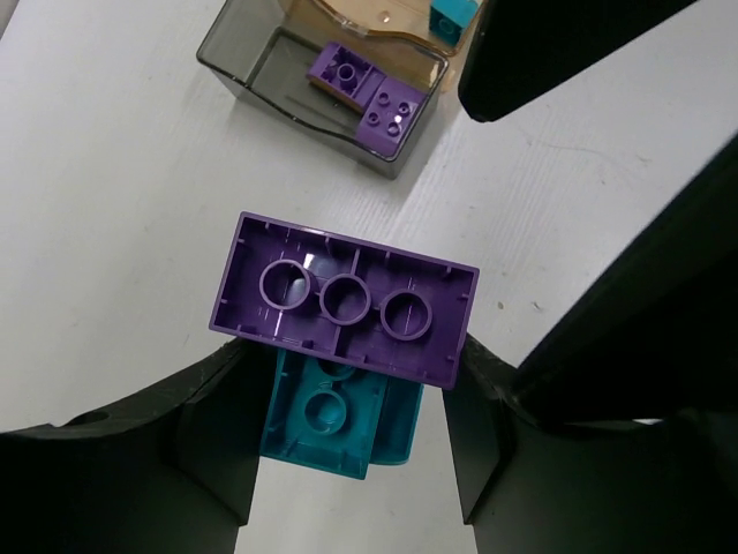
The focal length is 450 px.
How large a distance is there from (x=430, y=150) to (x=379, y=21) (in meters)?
0.116

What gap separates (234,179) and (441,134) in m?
0.171

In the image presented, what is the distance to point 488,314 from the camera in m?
0.348

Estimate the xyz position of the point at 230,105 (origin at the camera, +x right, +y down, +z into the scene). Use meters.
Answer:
(-0.118, -0.148, 0.372)

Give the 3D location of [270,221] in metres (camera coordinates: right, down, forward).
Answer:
(-0.026, -0.016, 0.115)

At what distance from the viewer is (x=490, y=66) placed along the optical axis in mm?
106

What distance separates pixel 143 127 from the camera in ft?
1.239

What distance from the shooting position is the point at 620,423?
2.51 inches

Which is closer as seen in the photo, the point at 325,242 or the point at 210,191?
the point at 325,242

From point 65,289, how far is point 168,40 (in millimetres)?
228

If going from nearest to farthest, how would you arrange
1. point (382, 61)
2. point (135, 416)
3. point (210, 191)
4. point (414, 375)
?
1. point (135, 416)
2. point (414, 375)
3. point (382, 61)
4. point (210, 191)

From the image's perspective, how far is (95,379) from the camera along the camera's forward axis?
1.217 ft

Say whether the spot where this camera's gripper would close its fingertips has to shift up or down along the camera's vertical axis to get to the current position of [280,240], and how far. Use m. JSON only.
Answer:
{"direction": "up", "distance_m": 0.028}

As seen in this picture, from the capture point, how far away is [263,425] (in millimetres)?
129

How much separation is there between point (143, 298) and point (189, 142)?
13.5 centimetres

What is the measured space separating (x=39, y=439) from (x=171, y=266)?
35.2 cm

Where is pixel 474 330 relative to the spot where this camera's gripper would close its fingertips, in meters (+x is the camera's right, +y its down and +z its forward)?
(0.085, 0.020, 0.199)

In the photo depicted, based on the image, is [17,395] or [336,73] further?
[17,395]

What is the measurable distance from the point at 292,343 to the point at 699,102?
15.26 inches

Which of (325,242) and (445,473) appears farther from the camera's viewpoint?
(445,473)

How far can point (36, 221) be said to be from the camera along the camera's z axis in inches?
15.02

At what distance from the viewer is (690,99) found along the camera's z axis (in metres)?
0.344

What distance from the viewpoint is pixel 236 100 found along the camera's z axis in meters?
0.372

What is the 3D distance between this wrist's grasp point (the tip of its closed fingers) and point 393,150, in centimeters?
20.3

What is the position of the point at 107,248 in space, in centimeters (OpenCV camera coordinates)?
(-22.2, -2.9, 37.5)

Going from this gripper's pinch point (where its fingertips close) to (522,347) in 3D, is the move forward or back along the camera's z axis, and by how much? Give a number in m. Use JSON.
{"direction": "forward", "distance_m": 0.196}

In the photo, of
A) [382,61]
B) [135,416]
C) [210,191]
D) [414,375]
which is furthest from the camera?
[210,191]
